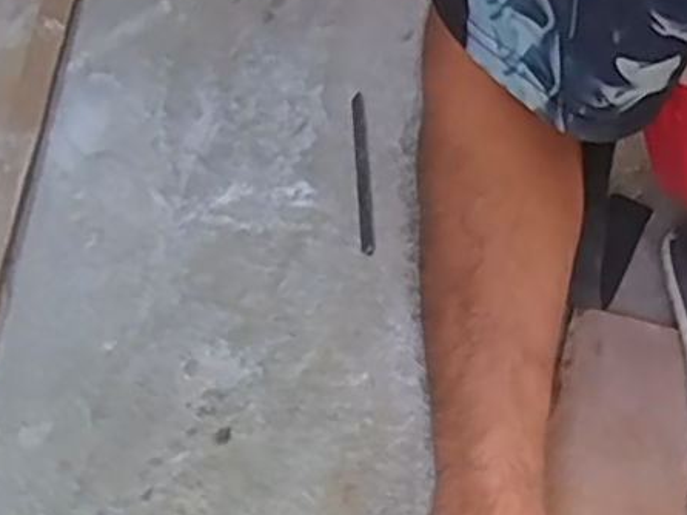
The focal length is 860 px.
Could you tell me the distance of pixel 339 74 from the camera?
2.344 feet

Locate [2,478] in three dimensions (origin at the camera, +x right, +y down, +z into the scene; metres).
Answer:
(-0.199, 0.131, 0.517)

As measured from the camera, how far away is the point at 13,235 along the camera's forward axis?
625 millimetres

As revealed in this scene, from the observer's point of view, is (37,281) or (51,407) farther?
(37,281)

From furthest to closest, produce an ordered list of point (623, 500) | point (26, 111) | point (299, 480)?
point (26, 111)
point (299, 480)
point (623, 500)

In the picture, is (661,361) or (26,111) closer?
(661,361)

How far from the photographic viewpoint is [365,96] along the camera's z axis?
2.283 feet

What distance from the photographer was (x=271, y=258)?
604 millimetres

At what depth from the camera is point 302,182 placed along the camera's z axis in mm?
646

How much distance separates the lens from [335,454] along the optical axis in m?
0.503

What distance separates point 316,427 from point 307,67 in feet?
1.084

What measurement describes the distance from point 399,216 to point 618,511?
0.253m

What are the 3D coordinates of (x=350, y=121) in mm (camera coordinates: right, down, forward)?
(7, -101, 681)

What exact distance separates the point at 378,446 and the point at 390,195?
7.82 inches

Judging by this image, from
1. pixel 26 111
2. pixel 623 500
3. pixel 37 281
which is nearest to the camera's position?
pixel 623 500

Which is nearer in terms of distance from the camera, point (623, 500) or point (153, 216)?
point (623, 500)

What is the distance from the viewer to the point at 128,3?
0.790m

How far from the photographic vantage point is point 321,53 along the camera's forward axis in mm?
734

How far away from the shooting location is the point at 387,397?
0.524 meters

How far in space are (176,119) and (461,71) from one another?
14.27 inches

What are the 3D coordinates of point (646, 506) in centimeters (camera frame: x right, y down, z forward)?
(16.6, 13.6, 44.7)

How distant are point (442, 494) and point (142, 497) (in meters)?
0.198

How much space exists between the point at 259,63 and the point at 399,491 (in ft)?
1.290
